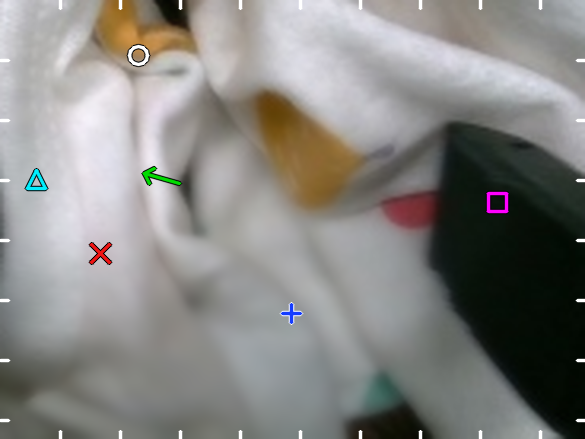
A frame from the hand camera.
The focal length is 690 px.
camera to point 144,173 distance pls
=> 90 millimeters.
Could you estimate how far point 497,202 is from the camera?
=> 83 millimeters.
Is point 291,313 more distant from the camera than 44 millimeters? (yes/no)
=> Yes.
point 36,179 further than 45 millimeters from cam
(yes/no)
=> Yes.
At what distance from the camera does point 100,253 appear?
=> 85 millimeters.
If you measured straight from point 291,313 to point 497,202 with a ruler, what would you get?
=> 31 millimeters.
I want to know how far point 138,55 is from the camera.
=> 90 millimeters.
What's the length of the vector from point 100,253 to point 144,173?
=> 12 millimeters.
